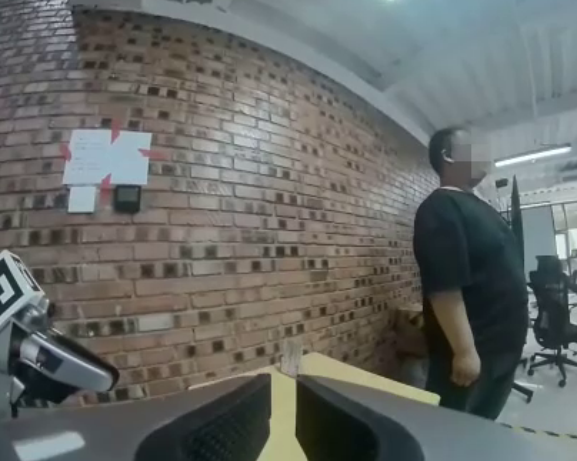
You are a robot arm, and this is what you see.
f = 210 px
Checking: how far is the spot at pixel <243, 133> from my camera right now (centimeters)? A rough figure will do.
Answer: About 96 centimeters from the camera.
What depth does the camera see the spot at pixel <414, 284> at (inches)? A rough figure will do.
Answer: Approximately 63 inches.
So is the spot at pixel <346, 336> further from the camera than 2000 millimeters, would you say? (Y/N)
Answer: N
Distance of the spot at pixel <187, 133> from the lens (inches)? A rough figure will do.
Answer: It's roughly 32 inches from the lens.
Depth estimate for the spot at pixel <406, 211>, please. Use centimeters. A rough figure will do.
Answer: 168 centimeters.
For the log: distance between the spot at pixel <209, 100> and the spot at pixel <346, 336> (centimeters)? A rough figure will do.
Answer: Just about 137 centimeters.
